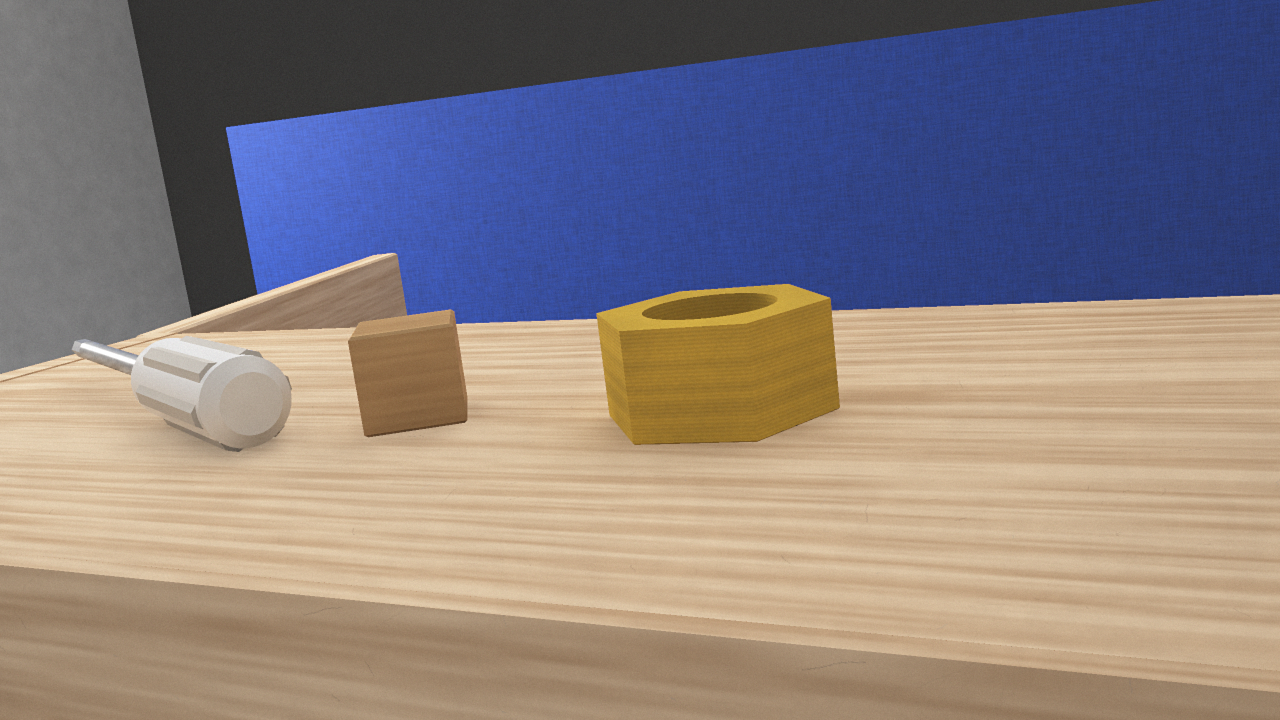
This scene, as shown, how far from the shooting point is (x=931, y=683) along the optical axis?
0.373 ft

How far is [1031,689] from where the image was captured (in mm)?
109

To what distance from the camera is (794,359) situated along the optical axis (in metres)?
0.20

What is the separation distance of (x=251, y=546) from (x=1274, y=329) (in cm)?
19.4

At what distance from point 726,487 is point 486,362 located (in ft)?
0.43

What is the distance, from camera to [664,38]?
3.92 meters

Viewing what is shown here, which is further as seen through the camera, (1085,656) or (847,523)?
(847,523)

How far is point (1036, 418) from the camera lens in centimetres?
18.7

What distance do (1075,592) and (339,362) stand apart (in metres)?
0.23

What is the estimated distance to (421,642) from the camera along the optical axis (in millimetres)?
142

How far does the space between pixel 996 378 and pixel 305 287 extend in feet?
1.24

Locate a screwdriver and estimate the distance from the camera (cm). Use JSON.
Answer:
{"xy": [204, 388], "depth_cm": 22.1}

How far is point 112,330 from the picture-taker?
462.2 centimetres

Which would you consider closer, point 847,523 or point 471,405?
point 847,523

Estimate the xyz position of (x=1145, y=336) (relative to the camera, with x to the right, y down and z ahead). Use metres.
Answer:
(0.103, -0.005, 0.233)

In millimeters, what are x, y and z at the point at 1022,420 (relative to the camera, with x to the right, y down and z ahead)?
(62, 10, 187)

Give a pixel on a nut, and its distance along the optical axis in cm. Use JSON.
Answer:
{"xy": [719, 364], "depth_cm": 19.1}

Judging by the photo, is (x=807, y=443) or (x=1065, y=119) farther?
(x=1065, y=119)

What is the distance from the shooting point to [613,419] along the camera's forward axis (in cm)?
21.6
